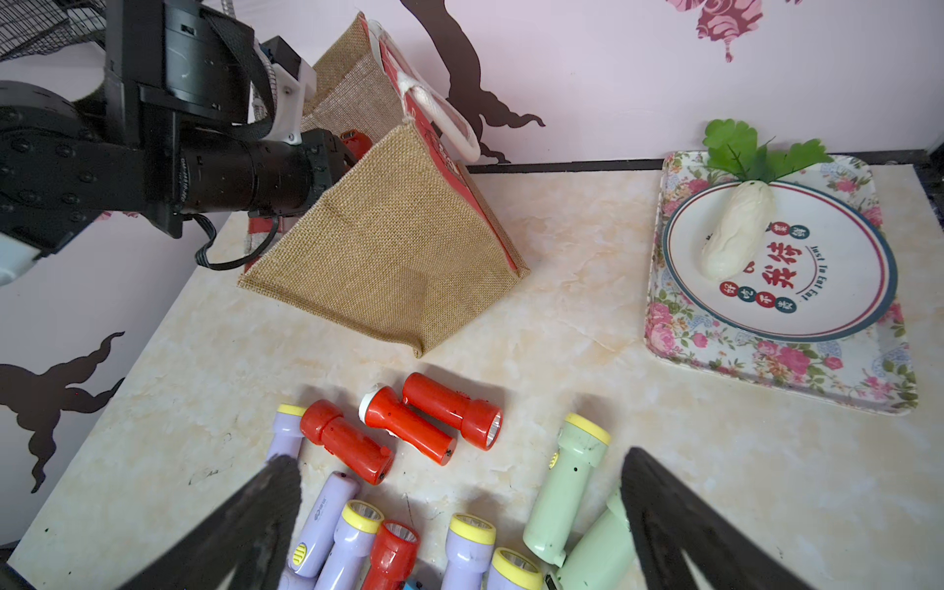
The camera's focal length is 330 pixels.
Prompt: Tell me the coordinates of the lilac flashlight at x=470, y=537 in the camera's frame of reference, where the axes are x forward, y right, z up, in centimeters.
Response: (30.8, 1.0, -22.1)

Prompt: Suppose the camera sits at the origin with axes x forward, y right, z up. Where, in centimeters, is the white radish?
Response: (36.2, 30.0, 3.7)

